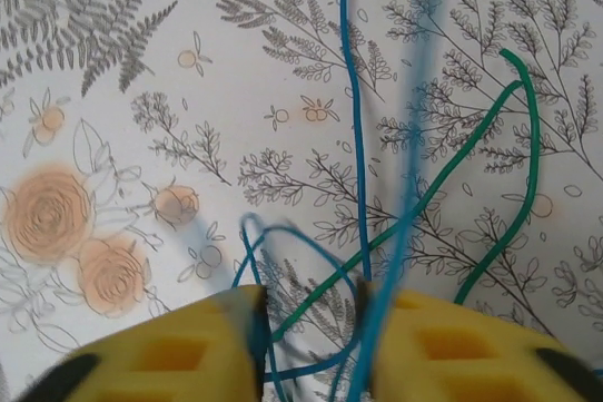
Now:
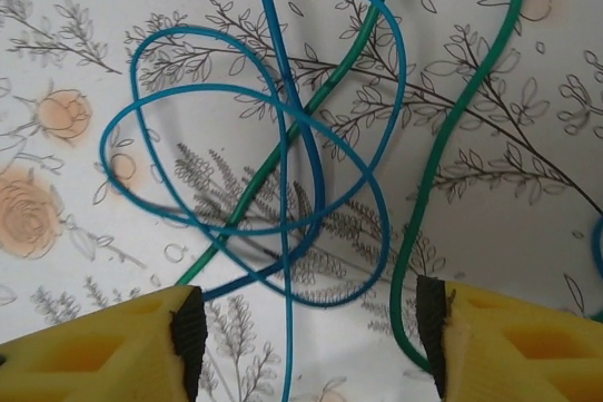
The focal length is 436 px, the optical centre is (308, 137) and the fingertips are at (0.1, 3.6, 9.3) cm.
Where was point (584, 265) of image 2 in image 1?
out of view
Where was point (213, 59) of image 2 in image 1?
[304, 191]
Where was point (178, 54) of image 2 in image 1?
[279, 181]
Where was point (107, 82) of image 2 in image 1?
[218, 189]
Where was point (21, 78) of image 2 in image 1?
[151, 170]
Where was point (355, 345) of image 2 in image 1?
out of view
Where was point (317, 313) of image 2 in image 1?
out of view
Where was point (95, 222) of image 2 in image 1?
[173, 297]
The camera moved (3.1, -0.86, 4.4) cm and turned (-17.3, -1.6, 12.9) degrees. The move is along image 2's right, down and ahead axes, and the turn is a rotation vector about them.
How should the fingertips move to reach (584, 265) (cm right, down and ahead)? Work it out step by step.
In image 1: out of view, so can't triangulate
Depth ≈ 12.1 cm
Right of the camera = (x - centre x) · depth / focal length = (584 - 308) · 12.1 / 436 = 7.7 cm
Down from the camera = (y - centre y) · depth / focal length = (265 - 137) · 12.1 / 436 = 3.6 cm
From the fingertips = (right, down, depth) - fingertips = (7.7, 3.6, 12.1) - (0.1, 3.6, 9.3) = (7.6, 0.0, 2.8) cm
Is that point where the fingertips would close? no
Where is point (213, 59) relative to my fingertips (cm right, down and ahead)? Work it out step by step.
In image 1: (304, 191)
Lens distortion: small
With the camera's turn undone = (304, 191) rotated by (17.3, 1.6, -12.9) degrees = (313, 57)
Shift in x = 313 - 213 = 100 px
Pixels from centre = 313 - 308 = 5 px
Depth = (focal length · move right - pixels from centre · move ahead) / shift = (436 · 3.1 - 5 · 4.4) / 100 = (1351.6 - 22) / 100 = 1329.6 / 100 = 13.3 cm
Right of the camera = (x - centre x) · depth / focal length = (213 - 308) · 13.3 / 436 = -2.9 cm
Down from the camera = (y - centre y) · depth / focal length = (59 - 137) · 13.3 / 436 = -2.4 cm
From the fingertips = (right, down, depth) - fingertips = (-2.9, -2.4, 13.3) - (0.1, 3.6, 9.3) = (-3.0, -6.0, 4.0) cm
Is that point where the fingertips would close? no
